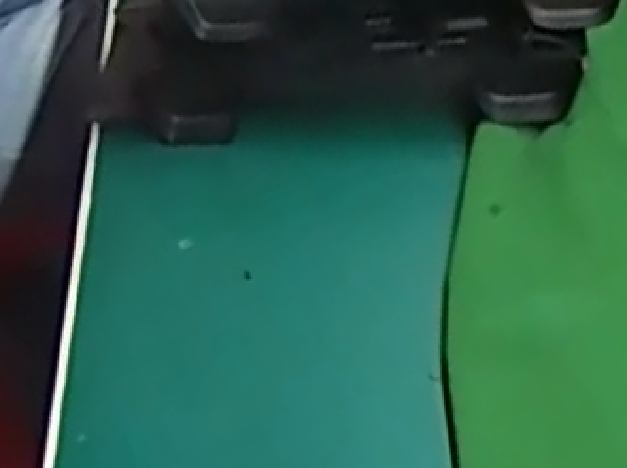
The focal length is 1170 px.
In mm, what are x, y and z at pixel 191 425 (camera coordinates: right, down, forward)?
(-39, 62, 386)

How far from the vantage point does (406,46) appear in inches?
17.69

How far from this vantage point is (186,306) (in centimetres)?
40.8

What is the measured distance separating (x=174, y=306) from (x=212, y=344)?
20mm

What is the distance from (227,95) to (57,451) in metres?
0.152

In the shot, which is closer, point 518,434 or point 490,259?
point 518,434

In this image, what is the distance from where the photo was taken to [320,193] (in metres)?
0.425

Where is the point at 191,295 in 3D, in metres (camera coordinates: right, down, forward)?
(-0.042, 0.021, 0.412)

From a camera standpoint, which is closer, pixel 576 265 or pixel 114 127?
pixel 576 265

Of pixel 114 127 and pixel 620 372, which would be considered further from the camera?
pixel 114 127

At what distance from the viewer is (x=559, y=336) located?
1.225 ft

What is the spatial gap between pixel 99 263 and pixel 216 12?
104 millimetres

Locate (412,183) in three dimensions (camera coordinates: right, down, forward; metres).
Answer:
(0.036, -0.018, 0.421)

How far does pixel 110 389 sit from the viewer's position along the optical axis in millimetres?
387

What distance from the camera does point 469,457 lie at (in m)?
0.352

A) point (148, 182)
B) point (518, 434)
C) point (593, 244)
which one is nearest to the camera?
point (518, 434)

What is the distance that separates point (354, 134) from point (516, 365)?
11.5cm

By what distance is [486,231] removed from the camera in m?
0.404

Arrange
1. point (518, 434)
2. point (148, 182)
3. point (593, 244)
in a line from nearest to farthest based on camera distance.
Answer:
point (518, 434), point (593, 244), point (148, 182)

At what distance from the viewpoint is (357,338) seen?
0.391 metres

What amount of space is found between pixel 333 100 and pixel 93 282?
0.112 metres

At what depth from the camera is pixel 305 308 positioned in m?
0.403

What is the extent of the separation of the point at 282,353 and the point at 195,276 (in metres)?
0.045
